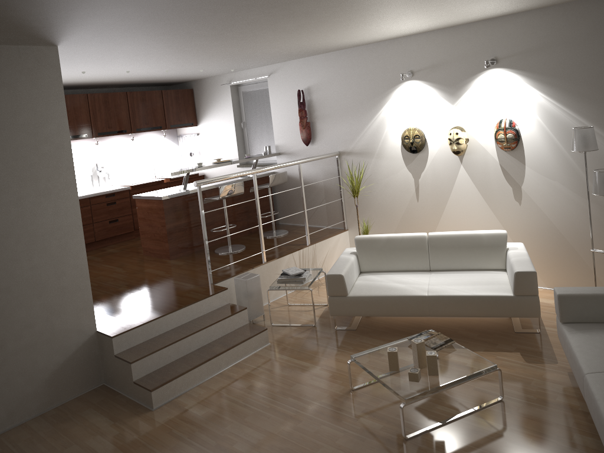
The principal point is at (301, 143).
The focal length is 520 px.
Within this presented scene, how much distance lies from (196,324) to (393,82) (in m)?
3.47

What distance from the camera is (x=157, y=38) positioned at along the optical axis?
4.27 meters

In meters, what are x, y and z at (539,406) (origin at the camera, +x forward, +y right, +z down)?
(3.33, 1.53, 1.70)

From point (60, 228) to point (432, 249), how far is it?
10.9 ft

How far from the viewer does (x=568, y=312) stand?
11.9ft

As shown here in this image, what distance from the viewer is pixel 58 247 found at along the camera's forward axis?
13.4 feet

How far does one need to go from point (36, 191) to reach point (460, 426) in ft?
11.2

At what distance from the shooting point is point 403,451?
3.05 m

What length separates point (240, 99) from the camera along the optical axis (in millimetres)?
8180

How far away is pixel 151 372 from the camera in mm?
4077

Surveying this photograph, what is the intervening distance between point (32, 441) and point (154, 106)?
531 cm

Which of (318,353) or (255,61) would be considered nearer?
(318,353)

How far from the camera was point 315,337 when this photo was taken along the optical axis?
472 centimetres

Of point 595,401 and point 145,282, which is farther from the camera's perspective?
point 145,282

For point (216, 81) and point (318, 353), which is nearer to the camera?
point (318, 353)

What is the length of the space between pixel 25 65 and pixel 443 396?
12.8 feet

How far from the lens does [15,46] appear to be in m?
3.91

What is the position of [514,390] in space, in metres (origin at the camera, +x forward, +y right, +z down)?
(3.54, 1.45, 1.69)

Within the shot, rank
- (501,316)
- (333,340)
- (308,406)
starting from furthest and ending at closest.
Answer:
(333,340)
(501,316)
(308,406)

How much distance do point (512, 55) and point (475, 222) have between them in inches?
72.0

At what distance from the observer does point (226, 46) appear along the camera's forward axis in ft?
16.9

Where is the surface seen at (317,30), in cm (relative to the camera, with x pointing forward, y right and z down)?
(481, 15, -106)

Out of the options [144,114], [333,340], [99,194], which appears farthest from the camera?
[144,114]
